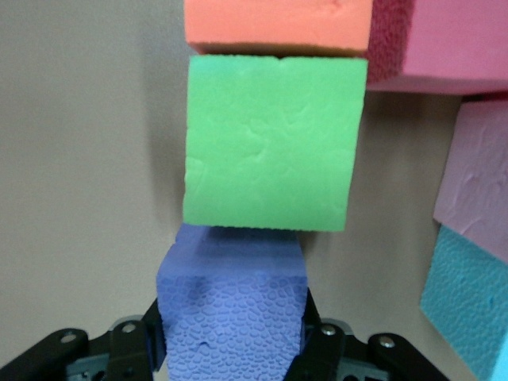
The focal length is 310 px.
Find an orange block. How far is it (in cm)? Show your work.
Location: (279, 28)
Edges: (185, 28), (369, 28)
Size in the image = 369 - 185 = 184 px
True size: about 5.8 cm
Depth = focal length * true size / size in the image = 310 * 5.8 / 184 = 9.8 cm
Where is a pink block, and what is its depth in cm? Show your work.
Location: (471, 205)
Edges: (471, 102), (471, 240)
Size in the image = 240 - 102 = 138 px
True size: about 6.6 cm
Depth = focal length * true size / size in the image = 310 * 6.6 / 138 = 14.8 cm
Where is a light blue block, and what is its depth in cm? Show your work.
Location: (464, 299)
Edges: (464, 237), (464, 360)
Size in the image = 360 - 237 = 123 px
True size: about 5.9 cm
Depth = focal length * true size / size in the image = 310 * 5.9 / 123 = 14.9 cm
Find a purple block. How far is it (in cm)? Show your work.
Location: (232, 285)
Edges: (158, 302), (305, 302)
Size in the image = 305 - 158 = 147 px
True size: about 5.6 cm
Depth = focal length * true size / size in the image = 310 * 5.6 / 147 = 11.8 cm
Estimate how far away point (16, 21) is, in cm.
14.9
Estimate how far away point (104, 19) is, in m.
0.148
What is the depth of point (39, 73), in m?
0.156
